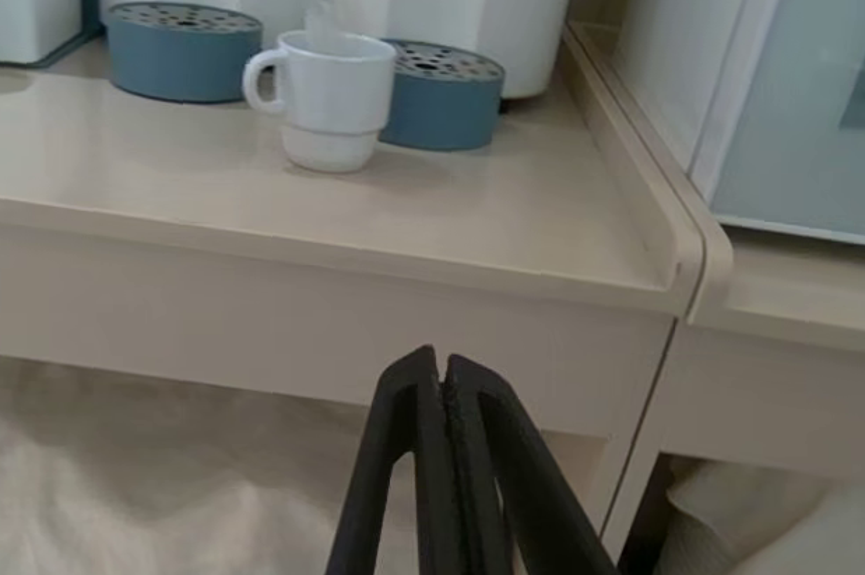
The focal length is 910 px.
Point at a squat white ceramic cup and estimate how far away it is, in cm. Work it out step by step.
Pixel: (326, 96)
Edge pixels: (265, 50), (382, 132)
Size in pixels = sqrt((382 - 265)**2 + (132 - 50)**2) = 143 px
True size ~ 8.6 cm
Distance from the camera = focal length * true size / size in pixels = 910 * 8.6 / 143 = 54.7 cm
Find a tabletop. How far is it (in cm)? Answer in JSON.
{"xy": [55, 173], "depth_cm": 52.9}
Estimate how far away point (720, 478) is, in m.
0.76
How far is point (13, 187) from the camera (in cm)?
50.2
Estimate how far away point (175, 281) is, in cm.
51.1
